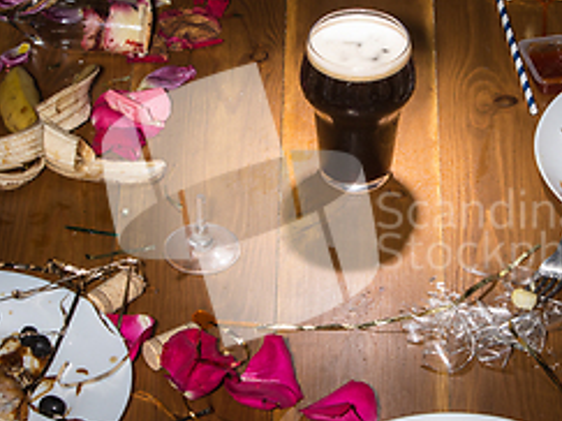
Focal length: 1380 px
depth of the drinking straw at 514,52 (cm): 130
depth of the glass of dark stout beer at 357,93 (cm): 111
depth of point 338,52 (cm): 112
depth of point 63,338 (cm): 107
